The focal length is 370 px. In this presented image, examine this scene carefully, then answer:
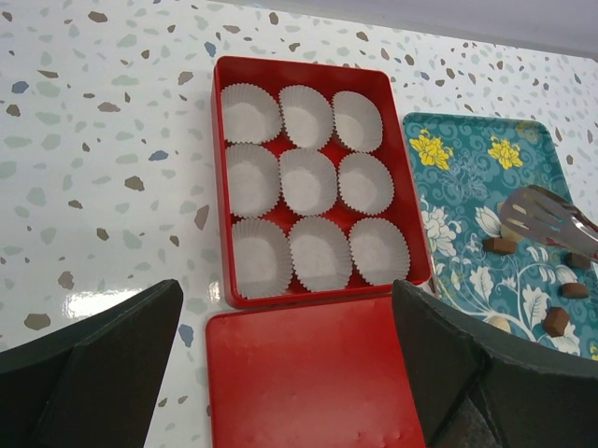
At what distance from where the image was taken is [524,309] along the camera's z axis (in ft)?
1.514

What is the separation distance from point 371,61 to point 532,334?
0.419 metres

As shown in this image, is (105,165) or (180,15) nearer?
(105,165)

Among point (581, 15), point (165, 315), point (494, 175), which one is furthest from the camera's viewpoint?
point (581, 15)

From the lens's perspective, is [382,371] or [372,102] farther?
[372,102]

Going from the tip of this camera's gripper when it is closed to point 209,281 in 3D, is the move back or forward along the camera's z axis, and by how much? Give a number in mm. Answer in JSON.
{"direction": "forward", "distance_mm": 211}

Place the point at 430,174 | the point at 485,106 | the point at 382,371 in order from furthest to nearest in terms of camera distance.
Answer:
the point at 485,106, the point at 430,174, the point at 382,371

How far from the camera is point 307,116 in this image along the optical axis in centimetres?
42.6

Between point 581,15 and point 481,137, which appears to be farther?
point 581,15

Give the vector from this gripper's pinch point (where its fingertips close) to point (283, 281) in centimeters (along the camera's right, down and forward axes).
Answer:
(-1.3, 2.9, 21.3)

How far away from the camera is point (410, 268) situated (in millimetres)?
397

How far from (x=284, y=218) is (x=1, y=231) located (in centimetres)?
25.7

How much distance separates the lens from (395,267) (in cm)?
40.2

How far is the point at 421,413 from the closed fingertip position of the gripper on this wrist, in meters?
0.066

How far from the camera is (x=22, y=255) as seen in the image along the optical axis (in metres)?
0.317

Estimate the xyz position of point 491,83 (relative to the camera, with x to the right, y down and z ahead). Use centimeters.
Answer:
(29.6, -22.8, 57.1)

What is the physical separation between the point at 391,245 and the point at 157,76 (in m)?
0.323

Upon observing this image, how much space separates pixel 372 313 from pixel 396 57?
36.7 cm

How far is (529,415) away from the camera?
6.0 cm

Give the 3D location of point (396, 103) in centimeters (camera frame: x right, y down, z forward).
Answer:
(12.6, -17.1, 49.9)

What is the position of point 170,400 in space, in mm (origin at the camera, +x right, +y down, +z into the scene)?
(-120, 154, 321)

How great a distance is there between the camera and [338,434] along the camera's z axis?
0.355m

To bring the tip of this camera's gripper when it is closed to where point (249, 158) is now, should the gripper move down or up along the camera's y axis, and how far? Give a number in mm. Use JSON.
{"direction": "up", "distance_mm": 99}

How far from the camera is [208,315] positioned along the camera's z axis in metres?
0.351

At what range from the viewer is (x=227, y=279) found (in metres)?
0.334

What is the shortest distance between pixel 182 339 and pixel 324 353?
0.141 meters

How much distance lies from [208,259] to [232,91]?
0.612 feet
